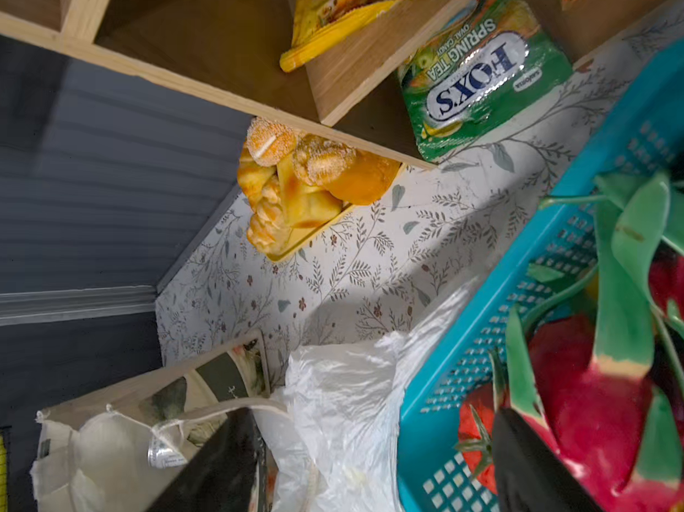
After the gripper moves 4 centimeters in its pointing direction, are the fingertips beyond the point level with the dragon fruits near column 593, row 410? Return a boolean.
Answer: false
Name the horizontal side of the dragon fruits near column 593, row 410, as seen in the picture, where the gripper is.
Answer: left
